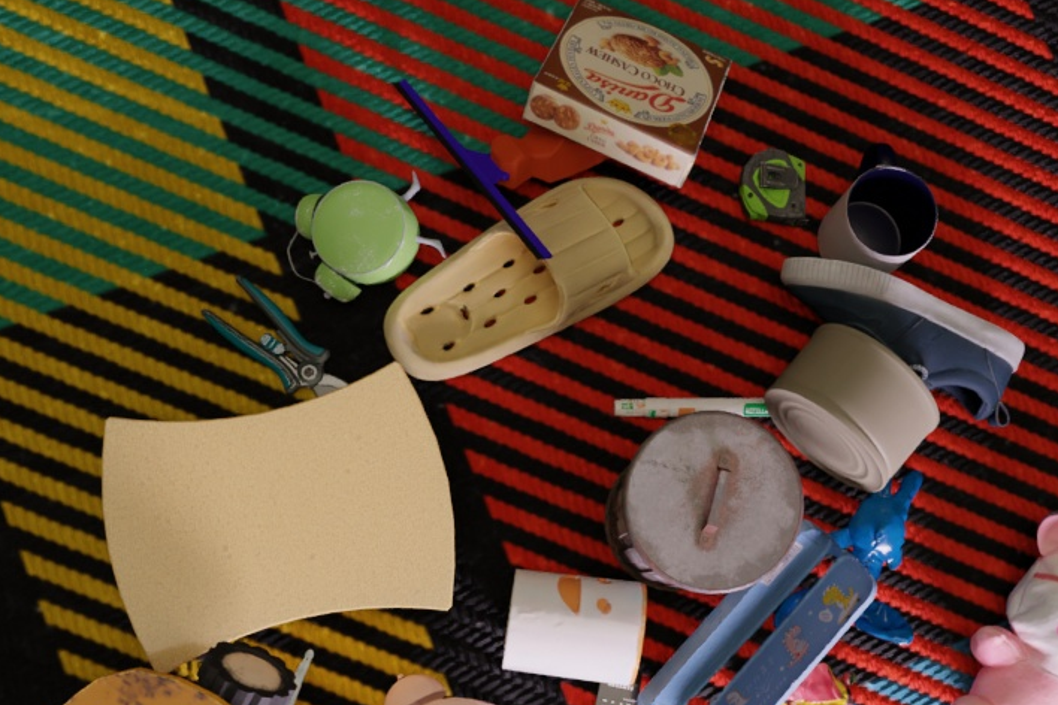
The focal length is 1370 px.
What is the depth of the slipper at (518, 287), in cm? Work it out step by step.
Edge pixels: (393, 356), (657, 203)
Real size across the line of sight ≈ 25.2 cm
Size in the image = √((657 - 393)² + (356 - 203)²) = 305 px
Depth = focal length · real size / size in the image = 1370 · 25.2 / 305 = 113.2 cm
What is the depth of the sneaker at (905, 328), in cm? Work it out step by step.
Edge pixels: (781, 269), (1007, 412)
Real size across the line of sight ≈ 23.0 cm
Size in the image = √((1007 - 781)² + (412 - 269)²) = 267 px
Depth = focal length · real size / size in the image = 1370 · 23.0 / 267 = 118.0 cm
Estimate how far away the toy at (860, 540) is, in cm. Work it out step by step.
Edge pixels: (908, 470), (908, 644)
Real size across the line of sight ≈ 14.6 cm
Size in the image = 644 - 470 = 174 px
Depth = focal length · real size / size in the image = 1370 · 14.6 / 174 = 115.0 cm
